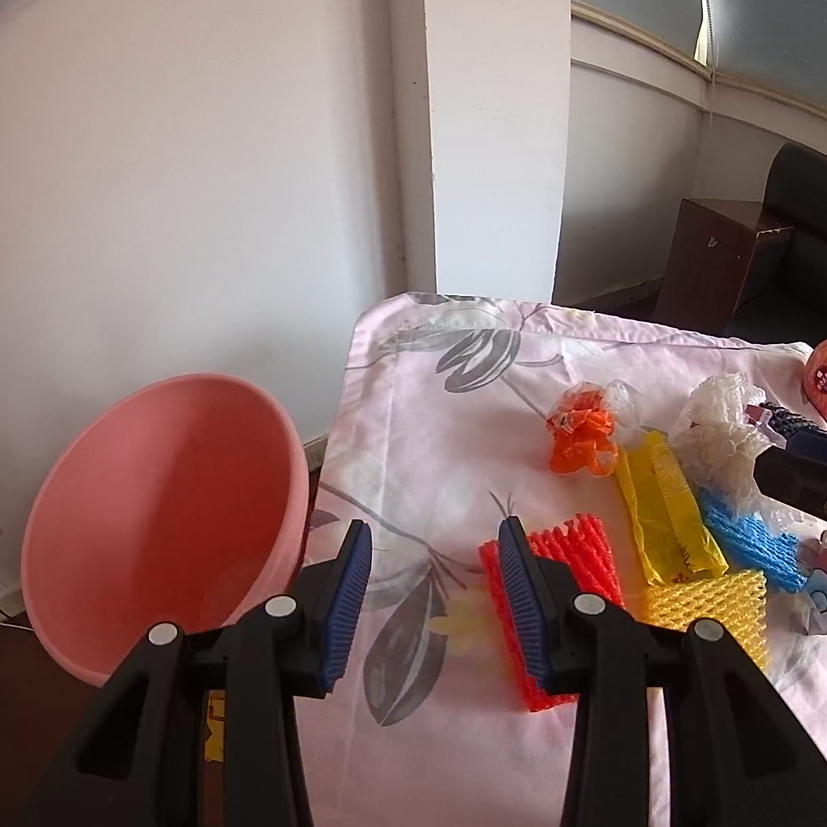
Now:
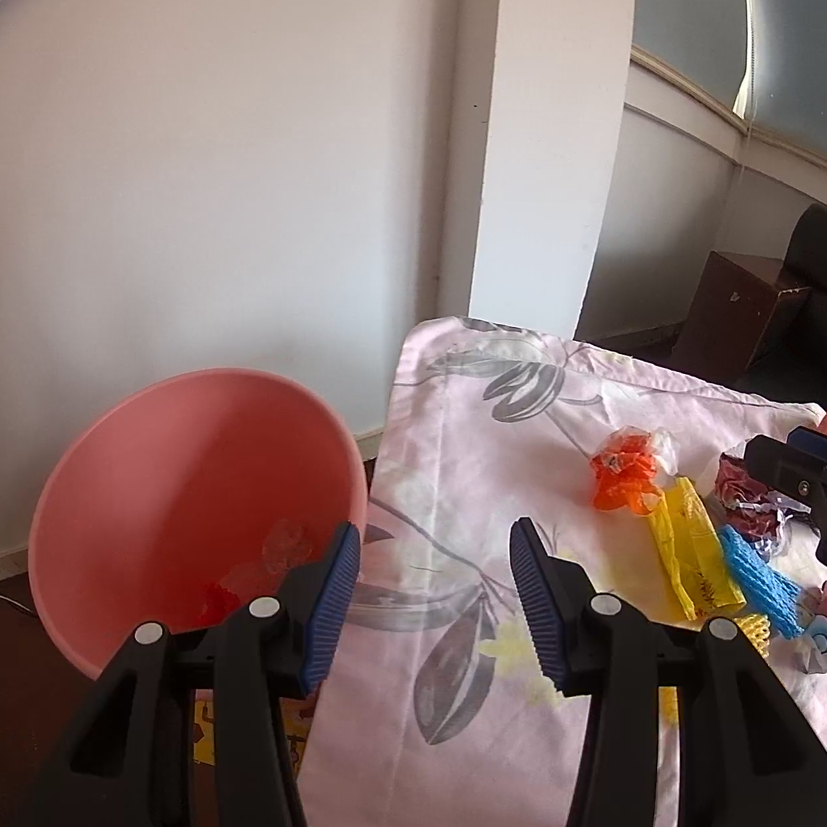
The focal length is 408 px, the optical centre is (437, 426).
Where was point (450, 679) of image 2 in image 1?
[400, 659]
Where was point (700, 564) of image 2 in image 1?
[674, 525]
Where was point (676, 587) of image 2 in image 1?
[640, 552]
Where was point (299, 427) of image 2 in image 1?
[252, 423]
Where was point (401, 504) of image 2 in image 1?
[349, 486]
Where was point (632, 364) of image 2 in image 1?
[594, 319]
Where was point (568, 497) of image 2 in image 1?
[525, 462]
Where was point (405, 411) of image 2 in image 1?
[356, 394]
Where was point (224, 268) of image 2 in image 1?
[189, 279]
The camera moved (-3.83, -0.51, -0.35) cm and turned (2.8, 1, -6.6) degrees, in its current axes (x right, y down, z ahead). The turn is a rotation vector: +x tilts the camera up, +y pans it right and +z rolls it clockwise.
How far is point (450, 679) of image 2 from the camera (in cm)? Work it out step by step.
Same point in image 1: (400, 659)
Lens distortion: too large to triangulate
Depth by eye ≈ 16.3 cm
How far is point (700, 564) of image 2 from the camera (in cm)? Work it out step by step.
Same point in image 1: (674, 525)
Lens distortion: too large to triangulate
Depth by eye ≈ 19.7 cm
